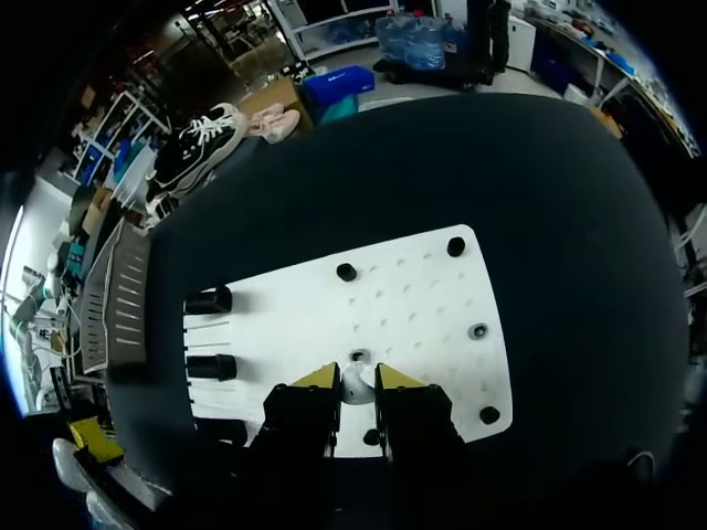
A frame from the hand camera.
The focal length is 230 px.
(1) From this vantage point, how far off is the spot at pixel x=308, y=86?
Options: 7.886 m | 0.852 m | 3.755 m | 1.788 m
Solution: 0.852 m
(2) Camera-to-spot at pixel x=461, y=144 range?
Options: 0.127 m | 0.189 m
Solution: 0.189 m
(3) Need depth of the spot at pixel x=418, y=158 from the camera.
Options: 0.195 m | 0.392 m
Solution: 0.195 m
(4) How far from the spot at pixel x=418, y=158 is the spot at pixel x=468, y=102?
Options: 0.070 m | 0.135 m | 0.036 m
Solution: 0.135 m
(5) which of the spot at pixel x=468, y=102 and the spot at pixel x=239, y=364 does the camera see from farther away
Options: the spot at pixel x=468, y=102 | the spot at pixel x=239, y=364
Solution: the spot at pixel x=468, y=102
